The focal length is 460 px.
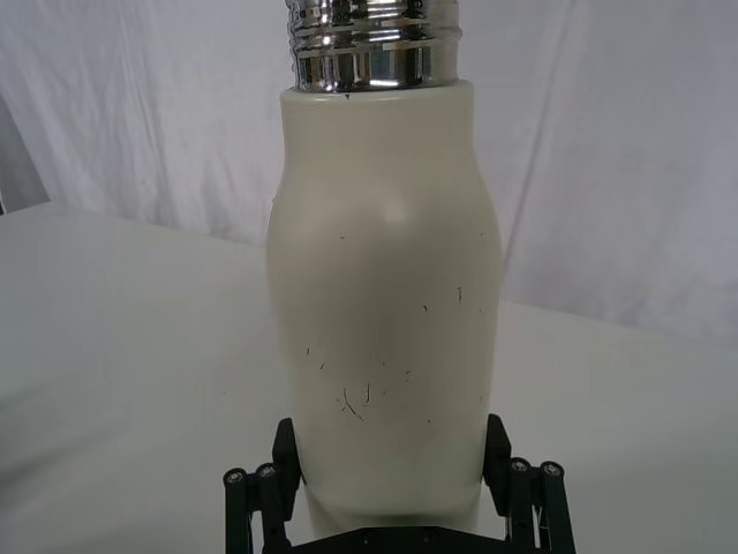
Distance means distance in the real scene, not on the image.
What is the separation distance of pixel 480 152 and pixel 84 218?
1.876 ft

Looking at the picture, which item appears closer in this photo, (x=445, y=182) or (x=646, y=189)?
(x=445, y=182)

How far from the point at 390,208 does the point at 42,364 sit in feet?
1.223

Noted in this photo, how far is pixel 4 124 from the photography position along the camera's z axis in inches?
31.52

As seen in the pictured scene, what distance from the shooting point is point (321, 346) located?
0.117 m

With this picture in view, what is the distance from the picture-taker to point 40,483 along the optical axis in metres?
0.254

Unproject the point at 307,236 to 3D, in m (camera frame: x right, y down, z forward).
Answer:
(-0.015, -0.011, 0.106)

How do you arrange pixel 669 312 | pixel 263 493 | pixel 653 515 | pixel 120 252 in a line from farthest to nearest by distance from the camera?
pixel 120 252 → pixel 669 312 → pixel 653 515 → pixel 263 493

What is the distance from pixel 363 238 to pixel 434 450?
0.069 meters

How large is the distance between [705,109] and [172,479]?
1.500 ft

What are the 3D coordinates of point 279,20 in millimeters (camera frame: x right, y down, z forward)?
(-101, -283, 482)

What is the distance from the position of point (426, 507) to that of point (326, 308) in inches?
2.99

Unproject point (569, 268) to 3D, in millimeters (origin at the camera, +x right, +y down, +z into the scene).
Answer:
(195, -16, 452)

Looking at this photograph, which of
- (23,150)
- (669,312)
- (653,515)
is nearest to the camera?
(653,515)

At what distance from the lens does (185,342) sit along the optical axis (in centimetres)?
37.4

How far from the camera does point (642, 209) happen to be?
0.400 metres

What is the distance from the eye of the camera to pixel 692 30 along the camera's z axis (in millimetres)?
336

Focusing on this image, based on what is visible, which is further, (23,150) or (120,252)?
(23,150)

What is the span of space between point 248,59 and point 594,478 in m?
0.527

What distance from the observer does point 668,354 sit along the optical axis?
0.346 metres

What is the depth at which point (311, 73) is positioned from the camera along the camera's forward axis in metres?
0.100

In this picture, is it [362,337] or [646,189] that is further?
[646,189]

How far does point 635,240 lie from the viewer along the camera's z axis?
16.26 inches
